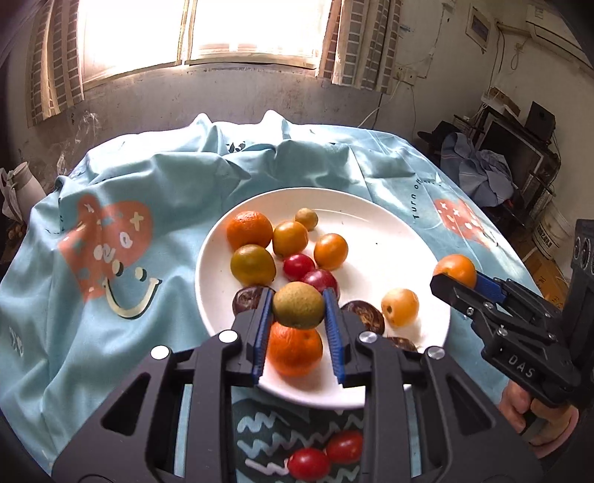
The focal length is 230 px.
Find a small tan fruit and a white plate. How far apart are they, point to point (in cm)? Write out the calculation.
Small tan fruit: at (298, 305), depth ≈ 10.5 cm
White plate: at (208, 268), depth ≈ 19.3 cm
Difference across the image ≈ 8.0 cm
Depth difference = 19.3 - 10.5 = 8.8 cm
Straight-line distance = √(difference across the image² + depth difference²) = √(8.0² + 8.8²) = 11.9 cm
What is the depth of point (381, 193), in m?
0.35
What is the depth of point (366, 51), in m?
0.61
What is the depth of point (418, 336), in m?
0.18
